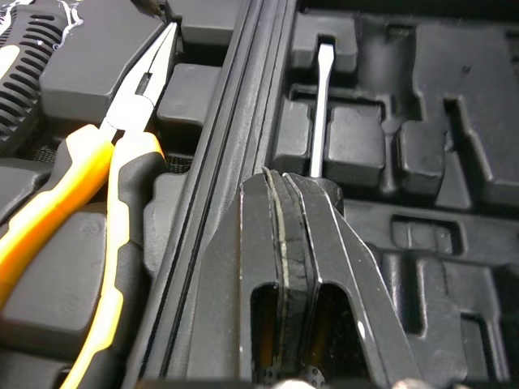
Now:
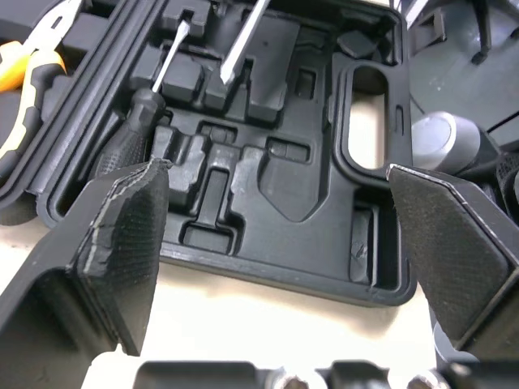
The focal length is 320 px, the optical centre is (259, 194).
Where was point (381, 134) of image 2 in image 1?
out of view
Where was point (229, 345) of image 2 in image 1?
out of view
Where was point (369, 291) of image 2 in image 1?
out of view
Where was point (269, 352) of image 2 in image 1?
out of view
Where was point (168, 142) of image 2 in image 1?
hidden
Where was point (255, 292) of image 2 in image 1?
out of view
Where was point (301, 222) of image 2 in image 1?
out of view
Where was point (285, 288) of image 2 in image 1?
out of view
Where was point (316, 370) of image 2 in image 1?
out of view
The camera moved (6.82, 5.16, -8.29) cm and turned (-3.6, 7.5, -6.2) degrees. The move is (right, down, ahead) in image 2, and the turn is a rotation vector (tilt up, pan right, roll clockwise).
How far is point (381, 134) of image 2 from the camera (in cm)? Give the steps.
In image 1: out of view, so can't triangulate
Depth ≈ 22.1 cm
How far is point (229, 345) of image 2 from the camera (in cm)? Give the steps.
In image 1: out of view, so can't triangulate
Depth ≈ 15.4 cm
